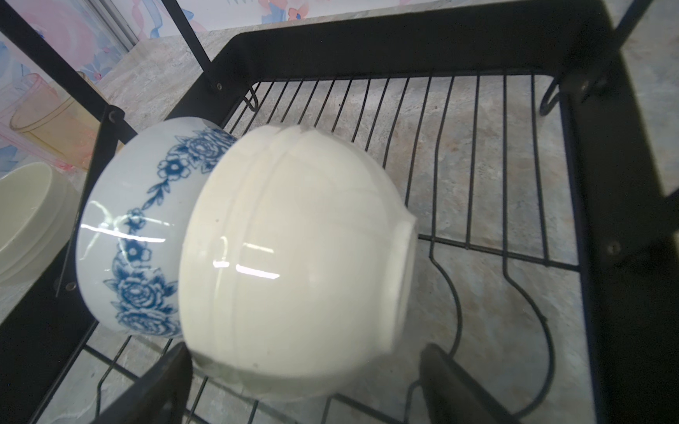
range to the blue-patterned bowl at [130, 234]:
9 cm.
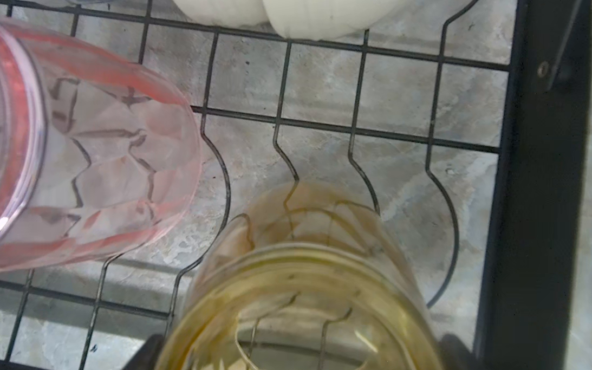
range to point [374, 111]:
19 cm.
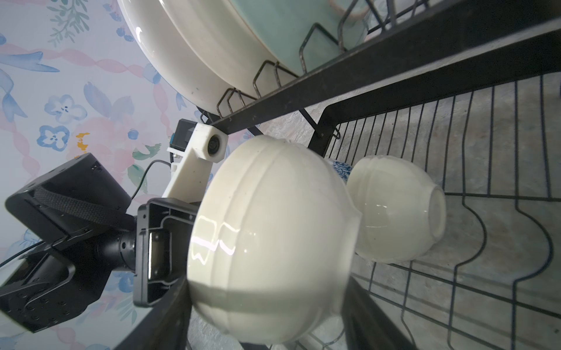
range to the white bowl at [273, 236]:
7 cm.
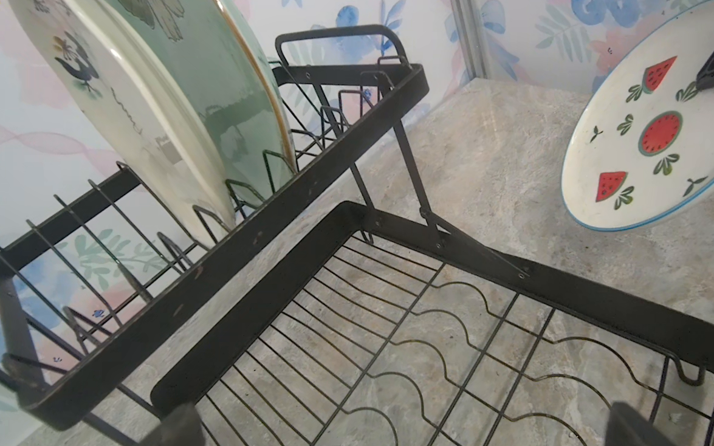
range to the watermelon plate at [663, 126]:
31 cm.
